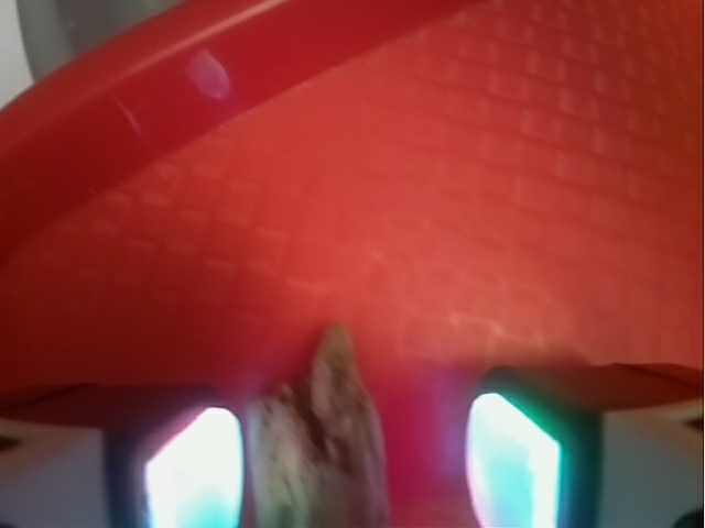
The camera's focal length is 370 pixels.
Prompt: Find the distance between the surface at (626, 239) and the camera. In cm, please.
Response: Its depth is about 8.1 cm.

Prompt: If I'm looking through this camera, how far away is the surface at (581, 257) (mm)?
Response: The depth is 80 mm.

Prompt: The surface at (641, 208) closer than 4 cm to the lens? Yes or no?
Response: No

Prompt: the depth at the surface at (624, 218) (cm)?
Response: Approximately 8.2 cm.

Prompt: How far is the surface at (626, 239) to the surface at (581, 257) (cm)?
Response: About 1.3 cm, straight-line.

